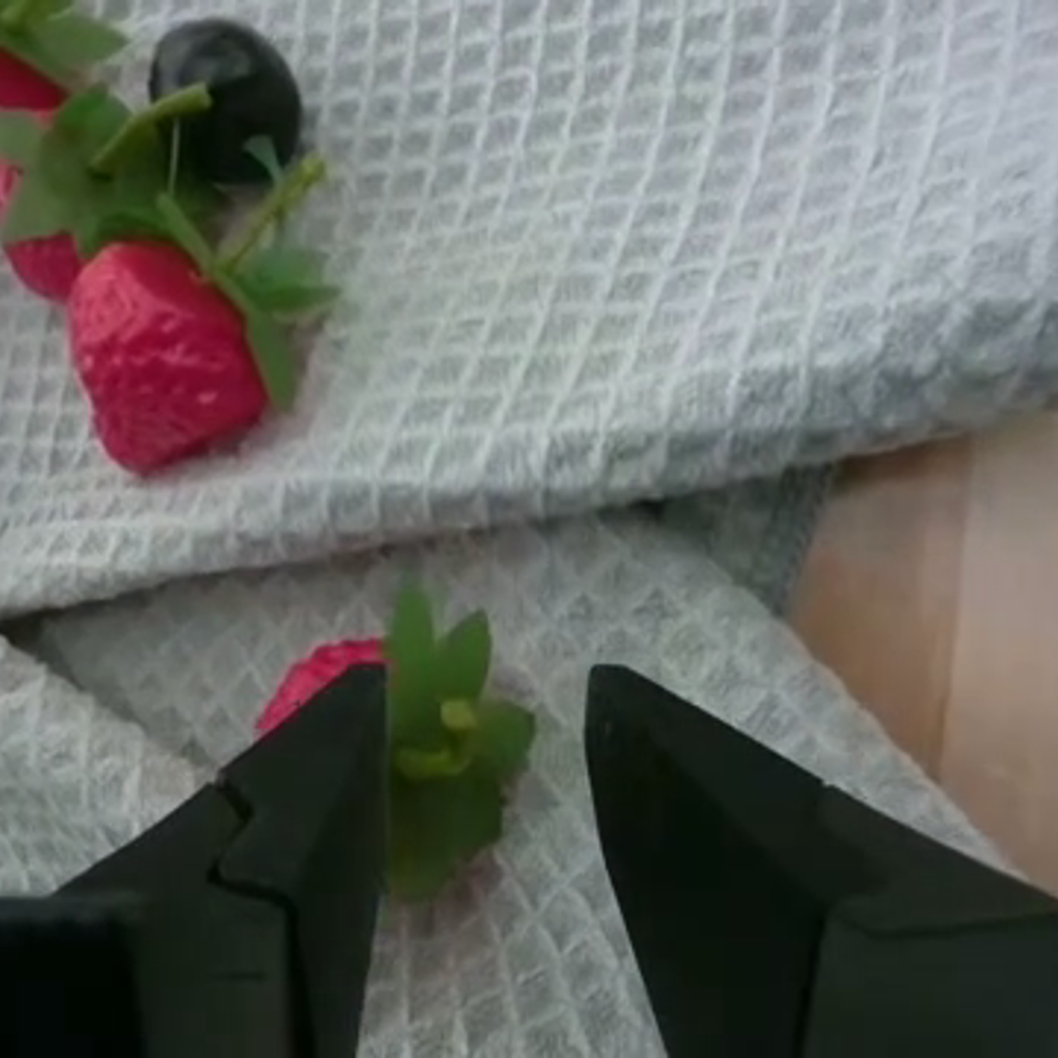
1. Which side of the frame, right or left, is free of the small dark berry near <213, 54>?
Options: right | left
right
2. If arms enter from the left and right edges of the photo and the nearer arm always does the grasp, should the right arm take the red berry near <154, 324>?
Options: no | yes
no
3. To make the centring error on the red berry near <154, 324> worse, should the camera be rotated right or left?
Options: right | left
right
